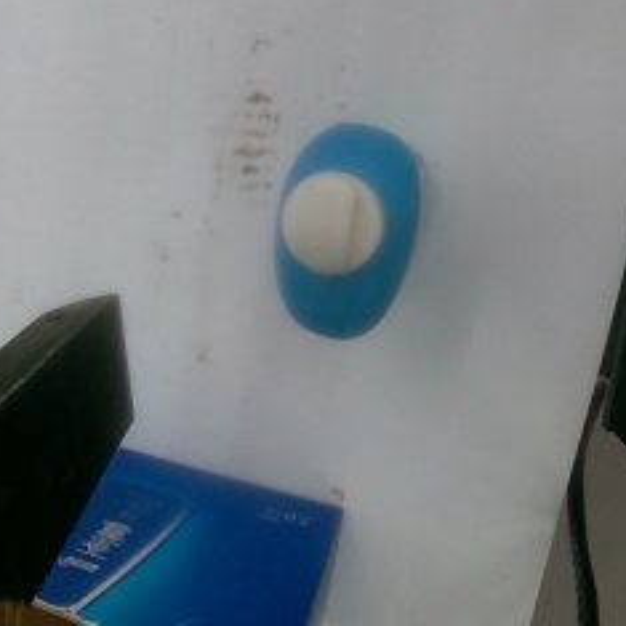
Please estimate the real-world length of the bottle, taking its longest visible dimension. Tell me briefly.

Somewhere around 0.082 m.

